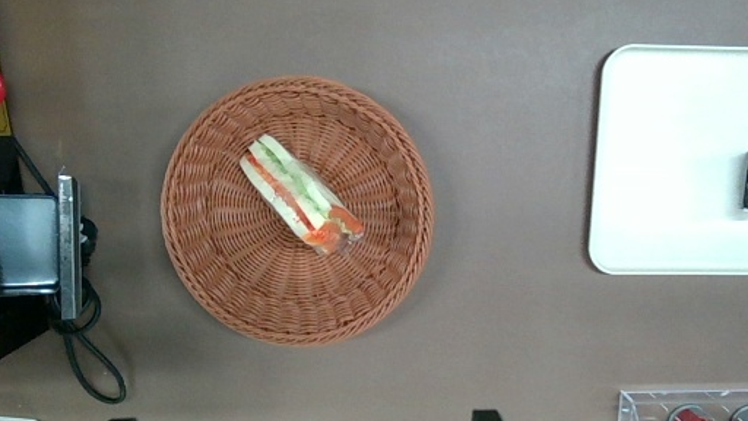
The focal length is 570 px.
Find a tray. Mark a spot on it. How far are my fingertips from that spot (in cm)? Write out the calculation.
Where the fingertips would meet: at (343, 414), depth ≈ 16.3 cm
Tray: at (687, 151), depth ≈ 66.1 cm
Forward = object depth − fingertip depth = 66.1 − 16.3 = 49.8 cm
Right of the fingertips ≈ 36.6 cm
Down from the fingertips ≈ -14.8 cm
Straight-line distance = √(forward² + right² + down²) = √(49.8² + 36.6² + (-14.8)²) = 63.6 cm
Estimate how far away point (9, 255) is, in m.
0.58
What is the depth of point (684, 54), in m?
0.65
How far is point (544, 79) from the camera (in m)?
0.65
